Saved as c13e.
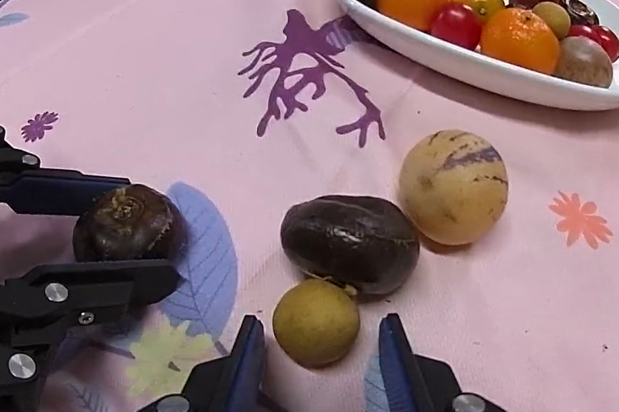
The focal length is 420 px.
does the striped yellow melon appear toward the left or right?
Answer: right
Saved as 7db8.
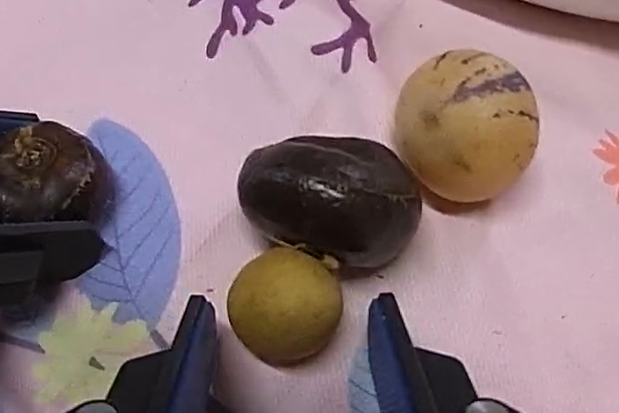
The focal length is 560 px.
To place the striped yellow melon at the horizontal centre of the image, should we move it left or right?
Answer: left
